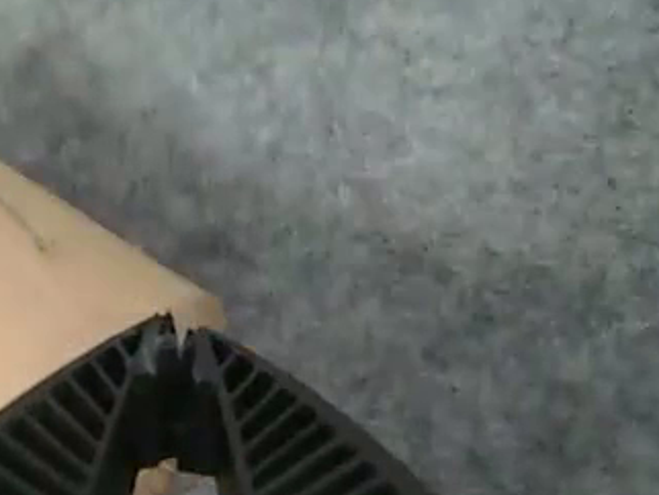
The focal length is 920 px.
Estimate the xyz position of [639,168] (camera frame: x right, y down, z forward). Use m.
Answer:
(0.055, -0.014, 0.169)

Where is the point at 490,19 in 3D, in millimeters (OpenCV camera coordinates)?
(32, -46, 187)

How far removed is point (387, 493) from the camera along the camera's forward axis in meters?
0.097

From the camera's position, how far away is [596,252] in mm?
166

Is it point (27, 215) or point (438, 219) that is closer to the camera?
point (27, 215)

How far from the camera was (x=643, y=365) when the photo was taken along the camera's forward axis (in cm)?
15.7

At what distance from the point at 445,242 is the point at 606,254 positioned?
0.090 feet

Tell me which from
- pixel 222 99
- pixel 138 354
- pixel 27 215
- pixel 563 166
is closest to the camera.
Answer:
pixel 138 354

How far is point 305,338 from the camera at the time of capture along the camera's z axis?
170mm

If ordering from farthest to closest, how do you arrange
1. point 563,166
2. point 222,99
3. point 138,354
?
point 222,99
point 563,166
point 138,354

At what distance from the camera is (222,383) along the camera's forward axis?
0.364 feet

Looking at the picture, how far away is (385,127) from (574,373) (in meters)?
0.058

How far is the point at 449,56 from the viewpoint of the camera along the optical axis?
0.608 ft

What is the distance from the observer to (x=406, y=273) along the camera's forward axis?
0.171 metres

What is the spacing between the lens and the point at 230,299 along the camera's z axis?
0.176 metres

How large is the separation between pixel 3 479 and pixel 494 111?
0.119 metres

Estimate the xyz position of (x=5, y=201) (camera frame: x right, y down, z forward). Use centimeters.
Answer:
(-5.3, -0.7, 14.6)

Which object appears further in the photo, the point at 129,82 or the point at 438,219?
the point at 129,82

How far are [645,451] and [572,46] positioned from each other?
0.250ft

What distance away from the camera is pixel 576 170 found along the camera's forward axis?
171mm

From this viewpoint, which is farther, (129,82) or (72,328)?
(129,82)

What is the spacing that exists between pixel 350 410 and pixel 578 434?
0.037m

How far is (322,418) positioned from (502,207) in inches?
3.10
